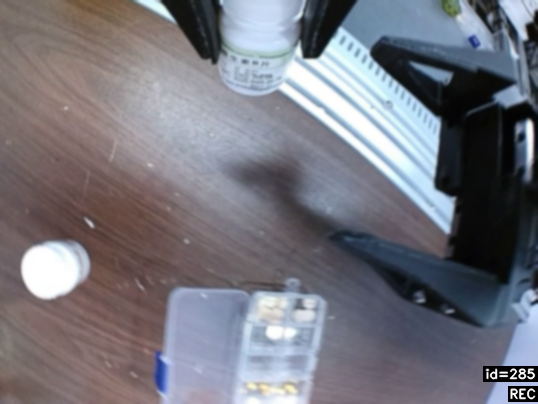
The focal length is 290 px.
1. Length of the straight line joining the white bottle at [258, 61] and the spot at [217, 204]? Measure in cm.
~15.2 cm
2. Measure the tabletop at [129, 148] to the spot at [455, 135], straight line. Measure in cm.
~22.7 cm
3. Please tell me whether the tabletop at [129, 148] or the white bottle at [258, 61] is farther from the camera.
the tabletop
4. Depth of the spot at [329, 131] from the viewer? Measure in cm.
~27.2 cm
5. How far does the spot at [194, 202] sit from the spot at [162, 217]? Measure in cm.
~2.8 cm
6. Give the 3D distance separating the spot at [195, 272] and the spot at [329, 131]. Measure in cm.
~17.7 cm
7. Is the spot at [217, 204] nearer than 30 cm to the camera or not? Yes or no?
yes
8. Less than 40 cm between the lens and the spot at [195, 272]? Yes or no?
yes
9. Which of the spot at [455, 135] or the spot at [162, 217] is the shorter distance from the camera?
the spot at [455, 135]
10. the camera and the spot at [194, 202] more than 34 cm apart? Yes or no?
no
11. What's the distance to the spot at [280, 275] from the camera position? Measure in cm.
~24.2 cm
